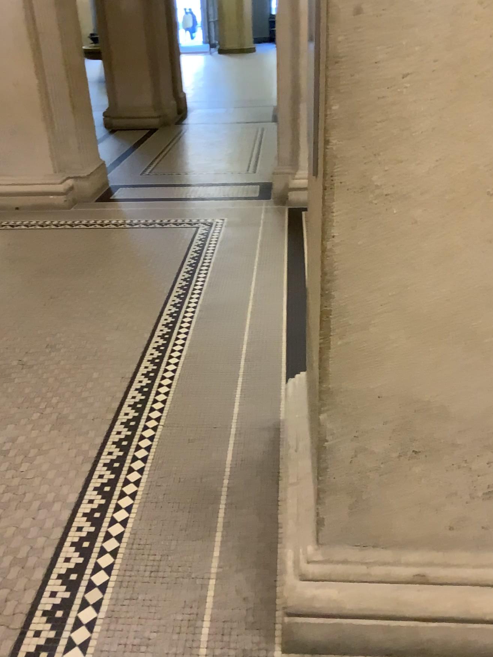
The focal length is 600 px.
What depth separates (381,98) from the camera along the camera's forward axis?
3.34 ft

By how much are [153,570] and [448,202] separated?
1.38 meters

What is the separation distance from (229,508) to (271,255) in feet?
7.65

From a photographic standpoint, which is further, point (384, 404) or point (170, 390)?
point (170, 390)

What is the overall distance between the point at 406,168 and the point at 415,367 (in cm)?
43

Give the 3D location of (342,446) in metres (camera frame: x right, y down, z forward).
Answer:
(0.22, 0.27, 1.38)

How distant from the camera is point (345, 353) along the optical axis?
1.26 meters

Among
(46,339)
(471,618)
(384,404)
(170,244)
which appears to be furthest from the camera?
(170,244)

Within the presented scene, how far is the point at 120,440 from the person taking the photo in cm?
239

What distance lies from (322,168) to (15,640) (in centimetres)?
148

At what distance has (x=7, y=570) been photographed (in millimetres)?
1845

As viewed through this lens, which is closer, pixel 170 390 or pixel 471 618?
pixel 471 618

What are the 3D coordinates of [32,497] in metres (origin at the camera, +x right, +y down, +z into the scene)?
(-0.75, 0.59, 2.12)

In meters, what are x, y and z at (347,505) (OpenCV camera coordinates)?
(0.25, 0.43, 1.47)

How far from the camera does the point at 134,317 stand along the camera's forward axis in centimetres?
336

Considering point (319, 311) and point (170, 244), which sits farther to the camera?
point (170, 244)

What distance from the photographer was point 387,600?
151 centimetres

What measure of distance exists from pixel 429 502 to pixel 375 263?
2.11ft

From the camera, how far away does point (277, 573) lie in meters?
1.69

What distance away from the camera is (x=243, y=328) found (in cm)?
320

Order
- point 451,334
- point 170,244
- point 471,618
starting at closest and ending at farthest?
1. point 451,334
2. point 471,618
3. point 170,244

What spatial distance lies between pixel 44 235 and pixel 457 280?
410cm

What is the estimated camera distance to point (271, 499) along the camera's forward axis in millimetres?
2079
